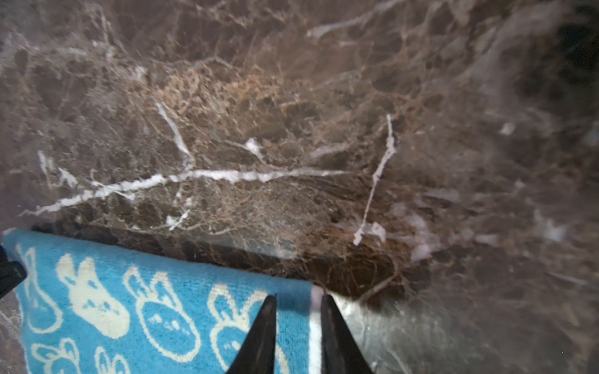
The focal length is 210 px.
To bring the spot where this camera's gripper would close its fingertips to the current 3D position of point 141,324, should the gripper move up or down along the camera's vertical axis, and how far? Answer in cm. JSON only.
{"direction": "down", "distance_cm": 3.6}

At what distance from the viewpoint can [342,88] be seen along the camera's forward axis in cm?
9.1

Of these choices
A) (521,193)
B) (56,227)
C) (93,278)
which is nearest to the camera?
(521,193)

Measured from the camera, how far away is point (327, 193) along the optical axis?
0.325 feet

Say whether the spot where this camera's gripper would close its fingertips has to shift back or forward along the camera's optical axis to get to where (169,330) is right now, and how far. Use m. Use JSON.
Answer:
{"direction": "forward", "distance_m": 0.039}

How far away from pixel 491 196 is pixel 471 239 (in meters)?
0.017

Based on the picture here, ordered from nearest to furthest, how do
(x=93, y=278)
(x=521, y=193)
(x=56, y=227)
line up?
1. (x=521, y=193)
2. (x=93, y=278)
3. (x=56, y=227)

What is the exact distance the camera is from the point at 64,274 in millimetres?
150

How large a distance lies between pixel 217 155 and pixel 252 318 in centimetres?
8.3

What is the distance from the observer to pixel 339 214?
0.099 meters

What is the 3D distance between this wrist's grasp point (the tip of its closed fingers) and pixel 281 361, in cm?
3.9

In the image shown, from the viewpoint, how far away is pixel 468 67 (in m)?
0.077

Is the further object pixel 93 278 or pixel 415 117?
pixel 93 278

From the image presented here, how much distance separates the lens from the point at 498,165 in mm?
79

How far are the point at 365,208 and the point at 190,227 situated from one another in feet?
0.332

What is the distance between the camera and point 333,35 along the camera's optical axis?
0.291ft

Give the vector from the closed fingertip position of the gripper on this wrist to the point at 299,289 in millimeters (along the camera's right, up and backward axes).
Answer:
(2, 4, -7)

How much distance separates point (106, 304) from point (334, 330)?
16.7 centimetres

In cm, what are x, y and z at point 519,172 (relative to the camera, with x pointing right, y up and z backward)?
(8.1, 0.5, -7.7)

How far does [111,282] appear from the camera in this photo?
13.7cm

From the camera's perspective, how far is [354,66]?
8.8 cm

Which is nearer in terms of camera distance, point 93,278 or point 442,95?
point 442,95

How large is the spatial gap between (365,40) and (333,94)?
0.075 ft

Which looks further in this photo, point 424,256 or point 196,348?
point 196,348

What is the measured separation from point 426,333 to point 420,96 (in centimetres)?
9.7

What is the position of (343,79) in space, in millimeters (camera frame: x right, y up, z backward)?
(19, 43, -90)

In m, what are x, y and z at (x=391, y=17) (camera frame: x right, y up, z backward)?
(0.037, 0.062, -0.082)
